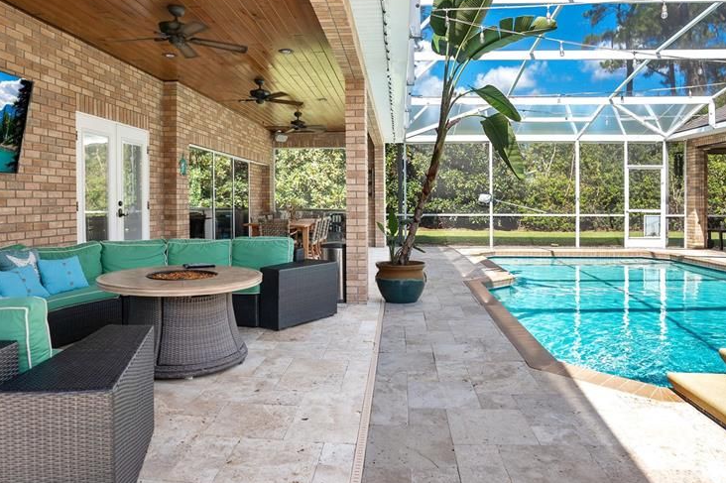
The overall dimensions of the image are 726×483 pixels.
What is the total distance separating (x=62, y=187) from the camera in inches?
211

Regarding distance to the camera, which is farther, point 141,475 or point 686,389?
point 686,389

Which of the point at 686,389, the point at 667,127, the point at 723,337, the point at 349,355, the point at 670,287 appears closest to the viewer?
the point at 686,389

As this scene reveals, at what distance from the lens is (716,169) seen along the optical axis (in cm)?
1394

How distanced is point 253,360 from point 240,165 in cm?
758

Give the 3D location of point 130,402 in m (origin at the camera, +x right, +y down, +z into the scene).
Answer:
(-0.94, 0.64, 2.08)

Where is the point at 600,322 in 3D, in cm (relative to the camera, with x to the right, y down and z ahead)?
(291, 98, 633)

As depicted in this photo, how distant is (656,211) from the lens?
42.4 feet

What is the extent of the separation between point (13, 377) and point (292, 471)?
1205mm

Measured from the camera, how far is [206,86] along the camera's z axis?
25.4 ft

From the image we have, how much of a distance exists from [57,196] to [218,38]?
7.91 ft

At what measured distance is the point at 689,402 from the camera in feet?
10.5

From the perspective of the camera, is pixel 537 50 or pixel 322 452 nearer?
pixel 322 452

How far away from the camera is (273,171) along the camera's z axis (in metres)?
13.0

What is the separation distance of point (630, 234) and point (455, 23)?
9.80 metres

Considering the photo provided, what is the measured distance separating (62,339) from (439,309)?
377cm

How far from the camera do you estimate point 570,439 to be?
272 cm

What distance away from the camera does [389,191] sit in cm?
1386

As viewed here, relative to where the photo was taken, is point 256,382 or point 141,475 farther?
point 256,382

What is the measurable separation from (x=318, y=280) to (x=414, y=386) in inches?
77.3

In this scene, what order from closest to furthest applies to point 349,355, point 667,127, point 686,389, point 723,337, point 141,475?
point 141,475 < point 686,389 < point 349,355 < point 723,337 < point 667,127

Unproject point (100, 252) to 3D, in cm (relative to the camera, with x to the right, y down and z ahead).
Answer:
(-258, 10, 501)

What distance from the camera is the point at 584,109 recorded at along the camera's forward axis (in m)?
11.9
